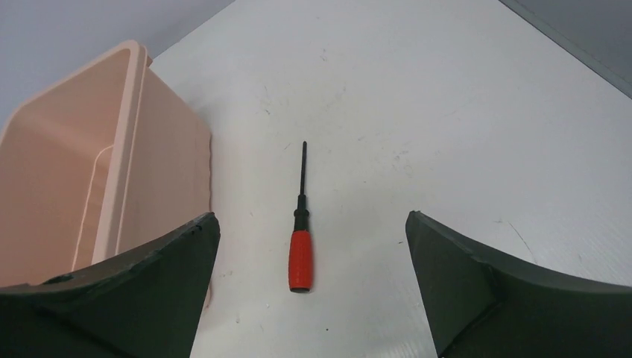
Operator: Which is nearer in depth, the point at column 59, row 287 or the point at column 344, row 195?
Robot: The point at column 59, row 287.
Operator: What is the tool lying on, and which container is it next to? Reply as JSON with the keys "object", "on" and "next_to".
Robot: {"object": "screwdriver", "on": "pale surface", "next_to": "pinkish-beige bin"}
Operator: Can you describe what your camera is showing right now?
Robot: A screwdriver with a red and black handle and a thin dark shaft lies on a pale, slightly marked surface. To its left is an open pinkish-beige bin, partly out of view. Two dark gripper fingers reach in from the lower left and lower right.
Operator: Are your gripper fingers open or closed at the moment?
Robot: My gripper is open.
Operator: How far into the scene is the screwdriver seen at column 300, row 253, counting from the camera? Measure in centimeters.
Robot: 30.1 cm.
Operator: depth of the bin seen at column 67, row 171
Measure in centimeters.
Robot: 42.5 cm.
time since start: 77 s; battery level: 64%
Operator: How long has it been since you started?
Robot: 77 seconds
